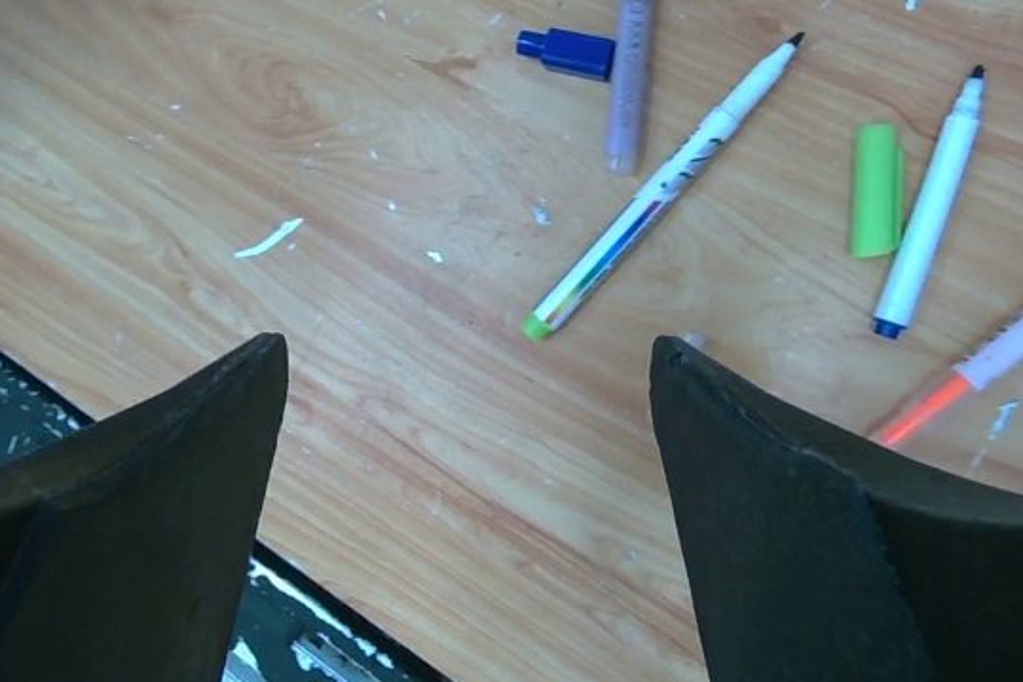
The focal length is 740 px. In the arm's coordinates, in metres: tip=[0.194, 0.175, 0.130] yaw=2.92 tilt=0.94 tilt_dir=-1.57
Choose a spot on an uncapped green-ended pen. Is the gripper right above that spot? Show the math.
Uncapped green-ended pen: pixel (667, 185)
Spot straight below the gripper: (543, 323)
Error right in the image ≈ 0.042 m
Error up in the image ≈ 0.046 m
Image right, in the arm's axes = (cos(yaw), sin(yaw)) = (cos(2.92), sin(2.92)) = (-0.976, 0.220)
Image up, in the arm's axes = (-sin(yaw), cos(yaw)) = (-0.220, -0.976)
Move = error right × image right + error up × image up = 0.042 × (-0.976, 0.220) + 0.046 × (-0.220, -0.976) = (-0.051, -0.036) m
Goal = tip + move = (0.194, 0.175) + (-0.051, -0.036) = (0.143, 0.139) m
Length of the move = √((-0.051)² + (-0.036)²) = 0.062 m
Lined up (within 0.02 m)? 0.062 ≥ 0.02, so no
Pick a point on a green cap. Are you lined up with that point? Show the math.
Green cap: pixel (877, 187)
Spot straight below the gripper: (543, 323)
Error right in the image ≈ 0.105 m
Error up in the image ≈ 0.044 m
Image right, in the arm's axes = (cos(yaw), sin(yaw)) = (cos(2.92), sin(2.92)) = (-0.976, 0.220)
Image up, in the arm's axes = (-sin(yaw), cos(yaw)) = (-0.220, -0.976)
Move = error right × image right + error up × image up = 0.105 × (-0.976, 0.220) + 0.044 × (-0.220, -0.976) = (-0.112, -0.020) m
Goal = tip + move = (0.194, 0.175) + (-0.112, -0.020) = (0.082, 0.155) m
Length of the move = √((-0.112)² + (-0.020)²) = 0.114 m
Lined up (within 0.02 m)? 0.114 ≥ 0.02, so no
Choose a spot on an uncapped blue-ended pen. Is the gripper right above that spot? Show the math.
Uncapped blue-ended pen: pixel (930, 213)
Spot straight below the gripper: (543, 323)
Error right in the image ≈ 0.120 m
Error up in the image ≈ 0.035 m
Image right, in the arm's axes = (cos(yaw), sin(yaw)) = (cos(2.92), sin(2.92)) = (-0.976, 0.220)
Image up, in the arm's axes = (-sin(yaw), cos(yaw)) = (-0.220, -0.976)
Move = error right × image right + error up × image up = 0.120 × (-0.976, 0.220) + 0.035 × (-0.220, -0.976) = (-0.125, -0.008) m
Goal = tip + move = (0.194, 0.175) + (-0.125, -0.008) = (0.069, 0.167) m
Length of the move = √((-0.125)² + (-0.008)²) = 0.125 m
Lined up (within 0.02 m)? 0.125 ≥ 0.02, so no
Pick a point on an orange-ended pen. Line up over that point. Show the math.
Orange-ended pen: pixel (993, 373)
Spot straight below the gripper: (543, 323)
Error right in the image ≈ 0.136 m
Error up in the image ≈ -0.012 m
Image right, in the arm's axes = (cos(yaw), sin(yaw)) = (cos(2.92), sin(2.92)) = (-0.976, 0.220)
Image up, in the arm's axes = (-sin(yaw), cos(yaw)) = (-0.220, -0.976)
Move = error right × image right + error up × image up = 0.136 × (-0.976, 0.220) + (-0.012) × (-0.220, -0.976) = (-0.130, 0.042) m
Goal = tip + move = (0.194, 0.175) + (-0.130, 0.042) = (0.064, 0.217) m
Length of the move = √((-0.130)² + 0.042²) = 0.137 m
Lined up before the move (within 0.02 m)? 0.137 ≥ 0.02, so no
